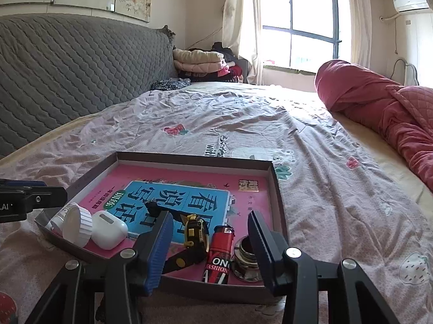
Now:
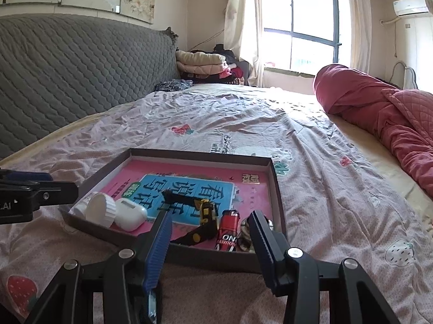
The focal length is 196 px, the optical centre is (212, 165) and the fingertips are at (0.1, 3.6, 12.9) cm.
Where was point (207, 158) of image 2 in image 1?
[200, 162]
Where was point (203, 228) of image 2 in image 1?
[188, 252]
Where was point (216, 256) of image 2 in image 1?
[203, 286]
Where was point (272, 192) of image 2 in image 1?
[273, 200]
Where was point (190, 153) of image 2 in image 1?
[182, 156]
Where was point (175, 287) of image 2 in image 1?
[157, 318]
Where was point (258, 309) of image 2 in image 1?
out of view
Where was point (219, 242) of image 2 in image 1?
[209, 267]
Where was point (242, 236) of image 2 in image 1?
[235, 260]
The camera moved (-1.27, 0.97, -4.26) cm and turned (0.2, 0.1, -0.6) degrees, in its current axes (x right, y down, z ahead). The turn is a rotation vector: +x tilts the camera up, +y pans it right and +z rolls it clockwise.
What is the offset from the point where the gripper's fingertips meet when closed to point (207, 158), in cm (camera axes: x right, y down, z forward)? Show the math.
Match in image 1: (200, 162)
Lens distortion: small
Corrected for the turn = (200, 162) rotated by (-0.2, -0.1, 0.6) degrees = (200, 163)
Parallax in x = 200 - 207 = -7 px, too small to triangulate
Estimated depth ≈ 38.5 cm
Right of the camera = (x - centre x) × depth / focal length = (207 - 212) × 38.5 / 196 = -1.0 cm
Down from the camera = (y - centre y) × depth / focal length = (158 - 165) × 38.5 / 196 = -1.4 cm
From the fingertips = (right, down, depth) - fingertips = (-1.0, -1.4, 38.5) - (0.1, 3.6, 12.9) = (-1.1, -5.0, 25.6) cm
Would the fingertips close on that exact spot? no
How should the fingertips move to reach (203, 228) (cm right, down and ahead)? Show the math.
Match in image 1: (188, 252)
Lens distortion: too large to triangulate
Estimated depth ≈ 20.4 cm
Right of the camera ≈ -0.9 cm
Down from the camera ≈ 6.8 cm
From the fingertips = (right, down, depth) - fingertips = (-0.9, 6.8, 20.4) - (0.1, 3.6, 12.9) = (-1.0, 3.2, 7.5) cm
Would the fingertips close on that exact spot? no
